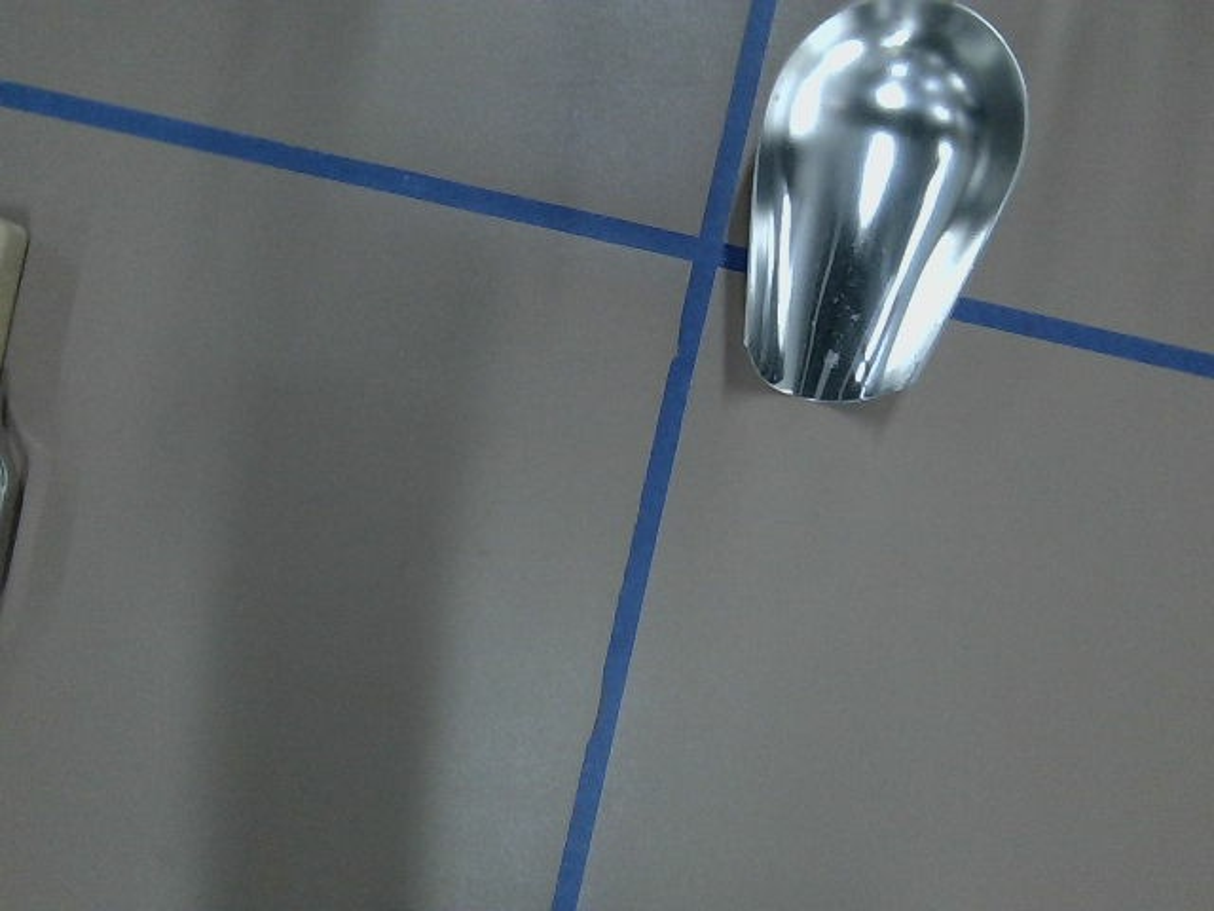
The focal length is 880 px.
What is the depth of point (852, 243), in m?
0.33
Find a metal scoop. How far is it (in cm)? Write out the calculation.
Position in the image: (882, 200)
Endpoints: (754, 169), (993, 229)
Apparent size = √((993 - 754)² + (229 - 169)²) = 246 px
Actual size ≈ 9.2 cm
Distance = focal length · actual size / apparent size = 880 · 9.2 / 246 = 32.9 cm
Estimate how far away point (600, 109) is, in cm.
34.9
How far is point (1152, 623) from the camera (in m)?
0.37
